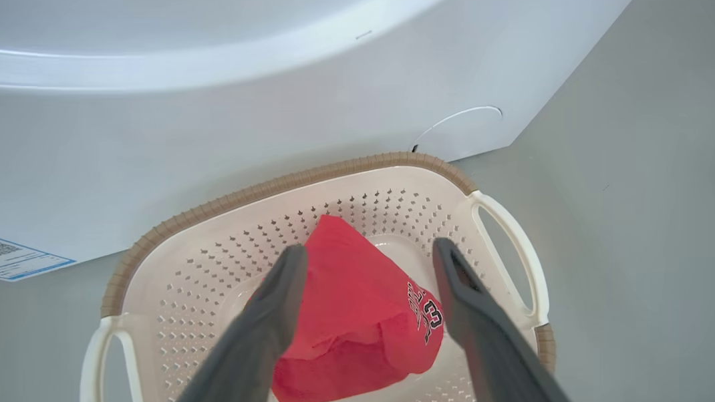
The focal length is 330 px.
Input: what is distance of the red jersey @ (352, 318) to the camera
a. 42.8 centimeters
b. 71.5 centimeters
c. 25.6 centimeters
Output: c.
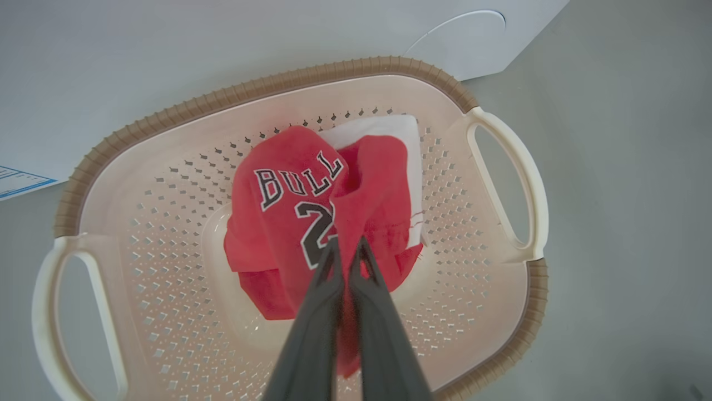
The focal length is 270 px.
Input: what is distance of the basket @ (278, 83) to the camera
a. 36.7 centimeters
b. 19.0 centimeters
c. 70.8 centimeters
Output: b.
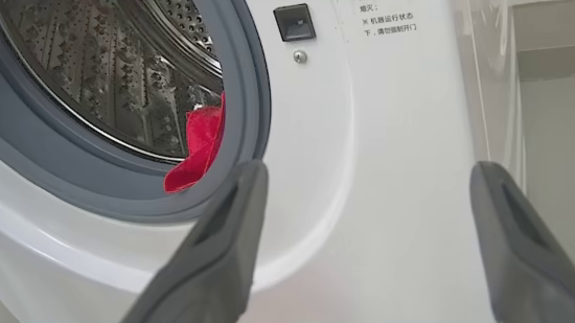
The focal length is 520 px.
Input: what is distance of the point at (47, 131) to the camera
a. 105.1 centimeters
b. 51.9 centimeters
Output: b.
